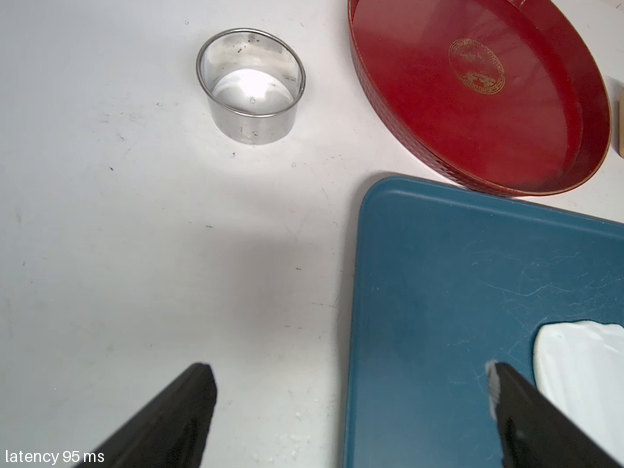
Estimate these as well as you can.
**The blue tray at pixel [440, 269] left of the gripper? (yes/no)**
No

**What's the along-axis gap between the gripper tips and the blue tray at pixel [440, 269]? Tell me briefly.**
Around 0.119 m to go.

